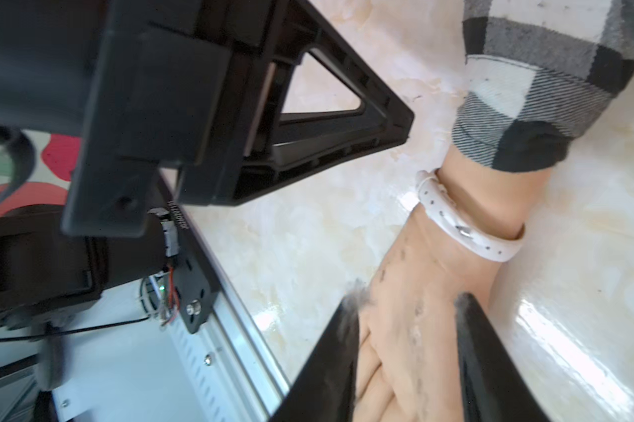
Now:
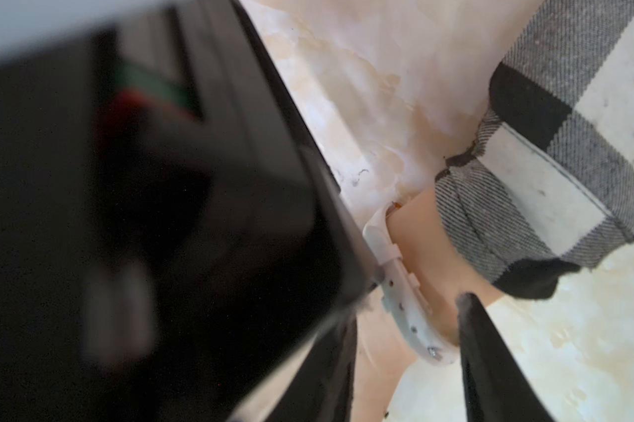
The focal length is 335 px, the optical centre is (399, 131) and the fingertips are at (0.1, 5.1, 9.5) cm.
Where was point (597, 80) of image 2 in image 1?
out of view
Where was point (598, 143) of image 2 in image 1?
[511, 27]
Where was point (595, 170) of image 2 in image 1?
[515, 44]
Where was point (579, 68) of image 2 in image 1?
out of view
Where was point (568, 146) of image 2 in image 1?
[492, 41]
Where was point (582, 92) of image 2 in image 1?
[490, 3]
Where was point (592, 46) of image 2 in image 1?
out of view
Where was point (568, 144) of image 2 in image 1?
[492, 39]
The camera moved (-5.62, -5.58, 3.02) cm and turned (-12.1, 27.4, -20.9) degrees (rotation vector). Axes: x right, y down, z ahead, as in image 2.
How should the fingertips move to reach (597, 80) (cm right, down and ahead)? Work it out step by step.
Same point in image 1: out of view, so can't triangulate
Estimated depth ≈ 10.0 cm
Right of the camera = (x - centre x) · depth / focal length = (597 - 399) · 10.0 / 335 = 5.9 cm
Down from the camera = (y - centre y) · depth / focal length = (80 - 131) · 10.0 / 335 = -1.5 cm
From the fingertips = (right, down, depth) - fingertips = (5.9, -1.5, 10.0) - (0.1, 5.1, 9.5) = (5.8, -6.6, 0.5) cm
Between the fingers? no
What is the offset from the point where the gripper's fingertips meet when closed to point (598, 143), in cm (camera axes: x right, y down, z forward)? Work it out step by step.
Same point in image 1: (511, 27)
Lens distortion: small
Without the rotation = (511, 27) rotated by (12.1, -27.4, 20.9) degrees = (395, -27)
Disparity in x = 395 - 598 = -203 px
Pixels from centre = 395 - 399 = -4 px
Depth = (focal length · move right - pixels from centre · move ahead) / disparity = (335 · (-5.62) - (-4) · 3.02) / (-203) = (-1882.7 - (-12.08)) / (-203) = -1870.62 / (-203) = 9.2 cm
Right of the camera = (x - centre x) · depth / focal length = (598 - 399) · 9.2 / 335 = 5.5 cm
Down from the camera = (y - centre y) · depth / focal length = (143 - 131) · 9.2 / 335 = 0.3 cm
From the fingertips = (right, down, depth) - fingertips = (5.5, 0.3, 9.2) - (0.1, 5.1, 9.5) = (5.4, -4.8, -0.3) cm
Between the fingers? no
